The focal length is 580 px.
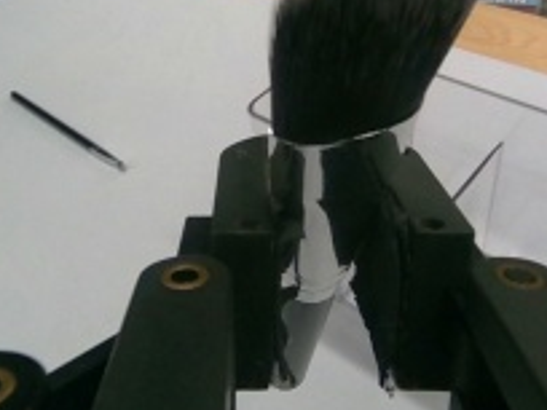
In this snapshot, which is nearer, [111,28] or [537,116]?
[537,116]

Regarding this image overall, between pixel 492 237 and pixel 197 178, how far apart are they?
0.566 ft

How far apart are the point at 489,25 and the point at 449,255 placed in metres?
0.440

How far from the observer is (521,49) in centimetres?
43.7

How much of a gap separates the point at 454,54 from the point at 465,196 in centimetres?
21.7

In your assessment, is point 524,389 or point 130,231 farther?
point 130,231

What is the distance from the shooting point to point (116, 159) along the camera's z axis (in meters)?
0.375

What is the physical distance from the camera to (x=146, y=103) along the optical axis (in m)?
0.415

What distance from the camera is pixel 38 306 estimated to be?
307mm

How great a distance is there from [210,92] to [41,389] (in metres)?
0.368

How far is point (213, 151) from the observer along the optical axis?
1.218 ft

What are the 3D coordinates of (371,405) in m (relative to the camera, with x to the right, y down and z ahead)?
(0.041, 0.084, 0.251)

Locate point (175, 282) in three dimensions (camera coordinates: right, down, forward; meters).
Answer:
(-0.012, 0.010, 0.075)

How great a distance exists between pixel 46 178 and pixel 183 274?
32.8 cm

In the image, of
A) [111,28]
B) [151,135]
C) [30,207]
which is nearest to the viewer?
[30,207]

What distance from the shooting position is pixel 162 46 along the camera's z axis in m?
0.466

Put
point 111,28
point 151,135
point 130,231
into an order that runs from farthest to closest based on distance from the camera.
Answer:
point 111,28 > point 151,135 > point 130,231

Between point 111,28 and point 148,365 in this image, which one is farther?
point 111,28

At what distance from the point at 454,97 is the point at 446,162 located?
0.123ft

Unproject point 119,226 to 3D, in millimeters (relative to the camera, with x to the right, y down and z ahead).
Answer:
(-90, 12, 338)

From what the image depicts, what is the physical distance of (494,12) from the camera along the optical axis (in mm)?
474

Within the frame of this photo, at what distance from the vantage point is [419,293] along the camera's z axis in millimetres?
79

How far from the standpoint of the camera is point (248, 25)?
47.0cm
